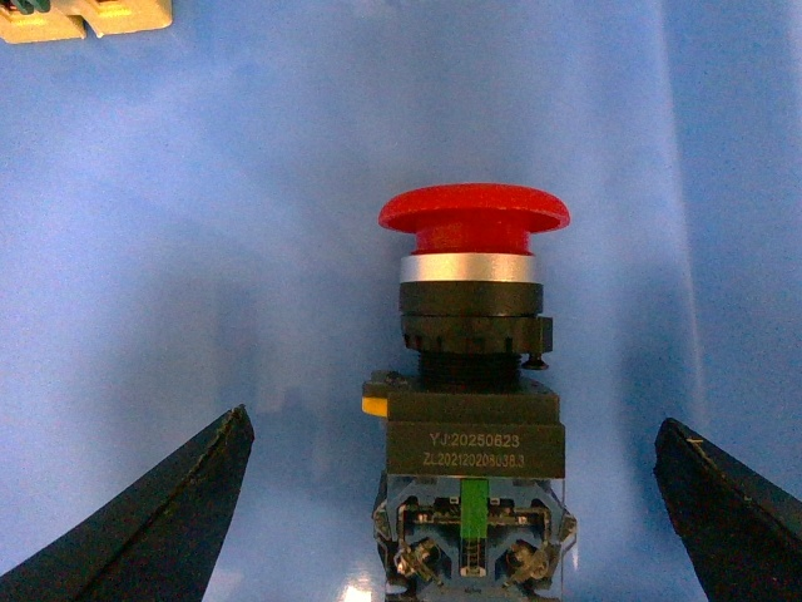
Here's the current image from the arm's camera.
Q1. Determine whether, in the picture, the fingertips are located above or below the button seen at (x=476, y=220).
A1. below

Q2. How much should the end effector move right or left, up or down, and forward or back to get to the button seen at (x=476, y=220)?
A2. right 0.5 cm / up 3.8 cm / forward 0.9 cm

